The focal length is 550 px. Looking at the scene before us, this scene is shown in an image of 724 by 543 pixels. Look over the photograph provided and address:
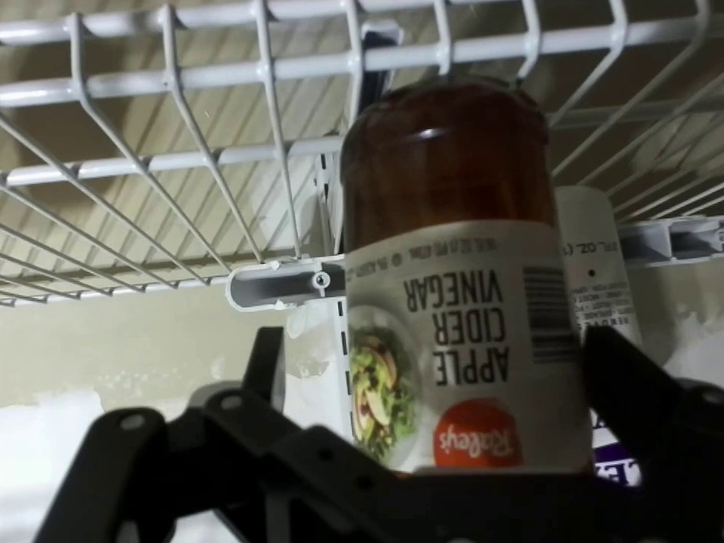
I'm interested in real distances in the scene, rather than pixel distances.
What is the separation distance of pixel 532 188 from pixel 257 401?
0.338 ft

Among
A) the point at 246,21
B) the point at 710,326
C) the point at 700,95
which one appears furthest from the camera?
the point at 710,326

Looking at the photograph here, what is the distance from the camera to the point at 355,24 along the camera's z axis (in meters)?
0.154

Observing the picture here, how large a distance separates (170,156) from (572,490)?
0.537 ft

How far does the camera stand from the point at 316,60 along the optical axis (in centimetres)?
15.4

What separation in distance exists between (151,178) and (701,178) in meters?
0.498

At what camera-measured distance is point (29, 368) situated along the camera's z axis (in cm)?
43.3

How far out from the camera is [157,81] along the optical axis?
14.8 cm

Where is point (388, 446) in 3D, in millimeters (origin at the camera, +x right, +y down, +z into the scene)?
(7, 50, 158)

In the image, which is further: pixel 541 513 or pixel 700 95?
pixel 700 95

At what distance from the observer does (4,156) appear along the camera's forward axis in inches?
18.46

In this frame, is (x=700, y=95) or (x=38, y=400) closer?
(x=700, y=95)

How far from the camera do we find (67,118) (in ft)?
1.558

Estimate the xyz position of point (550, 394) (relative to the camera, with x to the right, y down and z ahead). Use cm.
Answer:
(5.1, 3.3, 15.2)

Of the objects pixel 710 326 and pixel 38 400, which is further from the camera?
pixel 710 326

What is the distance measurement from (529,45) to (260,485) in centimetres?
13.7

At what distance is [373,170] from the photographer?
0.570ft

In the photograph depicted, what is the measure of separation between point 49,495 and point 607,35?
18.59 inches

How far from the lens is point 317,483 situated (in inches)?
3.28

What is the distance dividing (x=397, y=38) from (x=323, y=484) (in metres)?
0.126

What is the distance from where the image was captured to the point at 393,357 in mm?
160

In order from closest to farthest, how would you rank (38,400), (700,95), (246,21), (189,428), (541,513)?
(541,513), (189,428), (246,21), (700,95), (38,400)

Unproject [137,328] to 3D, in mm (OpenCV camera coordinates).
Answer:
(-184, 47, 444)
